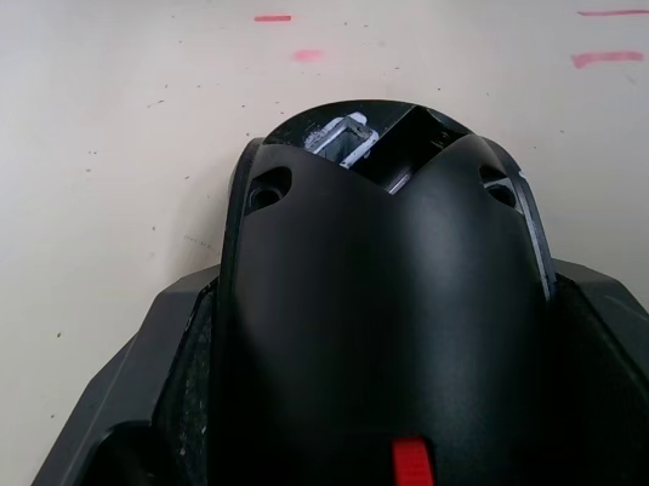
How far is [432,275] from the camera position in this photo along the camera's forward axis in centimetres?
7.8

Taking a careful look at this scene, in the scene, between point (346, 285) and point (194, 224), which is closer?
point (346, 285)

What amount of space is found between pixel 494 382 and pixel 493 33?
10.9cm

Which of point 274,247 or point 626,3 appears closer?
point 274,247

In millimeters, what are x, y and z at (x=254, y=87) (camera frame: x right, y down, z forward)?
(-20, -43, 132)

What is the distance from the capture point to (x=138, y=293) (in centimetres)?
10.4

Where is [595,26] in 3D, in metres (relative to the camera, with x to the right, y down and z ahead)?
(0.082, -0.066, 0.138)

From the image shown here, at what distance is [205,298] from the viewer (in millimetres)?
82

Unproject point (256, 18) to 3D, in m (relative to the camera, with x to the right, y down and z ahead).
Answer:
(-0.021, -0.070, 0.145)

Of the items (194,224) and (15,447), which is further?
(194,224)

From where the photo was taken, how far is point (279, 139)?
0.331 feet

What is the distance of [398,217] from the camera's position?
82 mm

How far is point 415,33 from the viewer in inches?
5.48

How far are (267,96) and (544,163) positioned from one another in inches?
2.94

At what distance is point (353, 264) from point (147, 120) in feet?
0.26

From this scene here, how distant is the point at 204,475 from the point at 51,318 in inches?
2.13

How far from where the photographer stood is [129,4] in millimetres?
149

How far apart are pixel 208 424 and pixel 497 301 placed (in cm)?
5.0

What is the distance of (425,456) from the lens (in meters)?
0.06

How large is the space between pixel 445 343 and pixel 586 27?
0.12 meters

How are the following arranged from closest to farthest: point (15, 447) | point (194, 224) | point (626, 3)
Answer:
1. point (15, 447)
2. point (194, 224)
3. point (626, 3)

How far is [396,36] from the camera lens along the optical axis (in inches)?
5.46

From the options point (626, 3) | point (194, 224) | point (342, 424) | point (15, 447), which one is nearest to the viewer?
point (342, 424)
